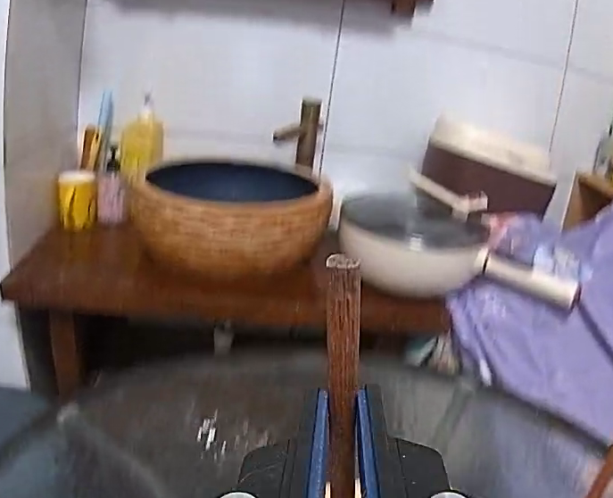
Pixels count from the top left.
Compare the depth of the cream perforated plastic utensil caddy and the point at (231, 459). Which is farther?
I can't answer that: there isn't a cream perforated plastic utensil caddy in the photo.
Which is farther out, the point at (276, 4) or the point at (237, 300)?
The point at (276, 4).
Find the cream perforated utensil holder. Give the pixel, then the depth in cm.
This image doesn't seem to have a cream perforated utensil holder in it.
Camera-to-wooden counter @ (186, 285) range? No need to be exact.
About 93 cm.
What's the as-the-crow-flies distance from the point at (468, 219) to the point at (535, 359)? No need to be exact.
About 30 cm.
